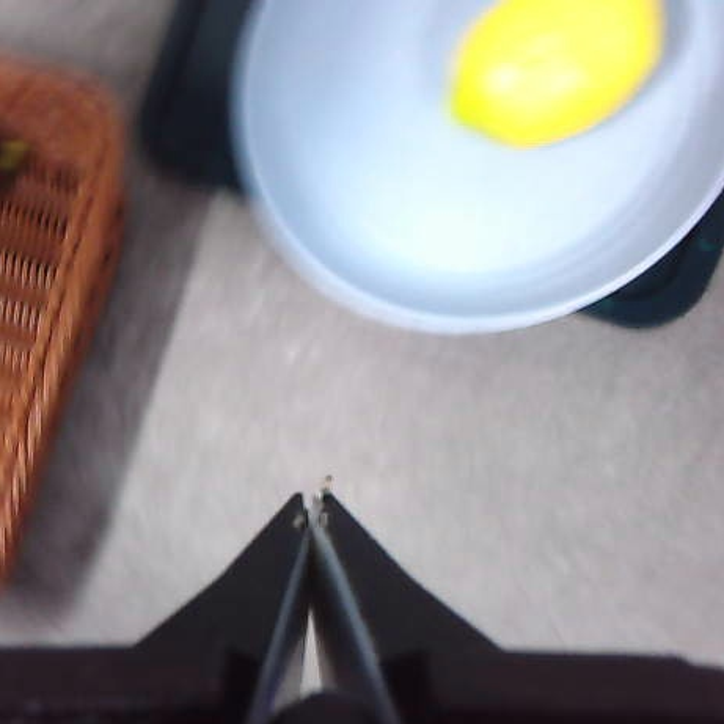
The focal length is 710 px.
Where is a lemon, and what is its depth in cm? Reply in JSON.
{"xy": [545, 69], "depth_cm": 23.9}
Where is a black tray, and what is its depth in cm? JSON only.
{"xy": [186, 106], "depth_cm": 34.3}
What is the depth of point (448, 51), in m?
0.299
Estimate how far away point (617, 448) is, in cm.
28.6
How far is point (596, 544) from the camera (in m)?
0.288
